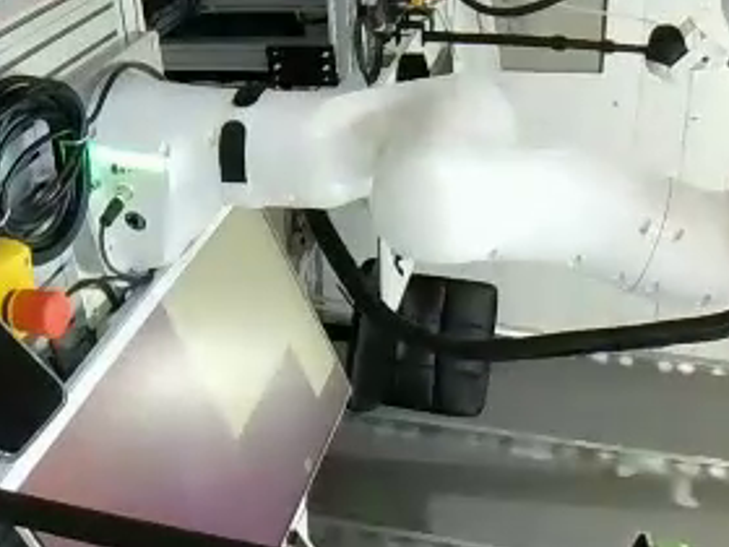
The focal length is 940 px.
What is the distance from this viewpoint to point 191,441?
958 millimetres

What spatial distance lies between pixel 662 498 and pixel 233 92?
294.7 centimetres

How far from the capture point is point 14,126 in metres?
0.72

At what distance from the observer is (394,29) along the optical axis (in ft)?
6.55

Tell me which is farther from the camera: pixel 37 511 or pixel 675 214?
pixel 675 214

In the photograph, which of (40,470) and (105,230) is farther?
(105,230)

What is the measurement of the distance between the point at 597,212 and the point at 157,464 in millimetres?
484

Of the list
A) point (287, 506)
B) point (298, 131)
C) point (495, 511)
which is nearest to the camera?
point (298, 131)

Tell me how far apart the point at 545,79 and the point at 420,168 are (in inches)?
105.05

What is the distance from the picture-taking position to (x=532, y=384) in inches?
149.19

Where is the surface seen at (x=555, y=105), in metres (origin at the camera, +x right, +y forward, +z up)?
(0.699, 3.337, 0.603)

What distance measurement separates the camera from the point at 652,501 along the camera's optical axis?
334.2 cm

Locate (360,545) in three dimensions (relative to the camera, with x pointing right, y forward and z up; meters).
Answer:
(0.002, 3.082, -0.908)

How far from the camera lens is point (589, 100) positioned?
3.29 m

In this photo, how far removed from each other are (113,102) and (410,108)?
0.905ft

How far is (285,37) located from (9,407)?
164.4 centimetres

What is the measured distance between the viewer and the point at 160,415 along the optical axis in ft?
3.01

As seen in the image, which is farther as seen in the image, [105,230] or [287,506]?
[287,506]

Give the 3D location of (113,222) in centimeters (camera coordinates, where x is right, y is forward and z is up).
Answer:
(-23.5, 86.8, 4.9)

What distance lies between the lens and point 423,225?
2.506ft

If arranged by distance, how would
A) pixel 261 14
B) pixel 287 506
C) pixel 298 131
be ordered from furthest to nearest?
pixel 261 14 > pixel 287 506 > pixel 298 131

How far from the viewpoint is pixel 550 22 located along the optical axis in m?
2.28

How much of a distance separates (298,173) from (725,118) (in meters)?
2.72
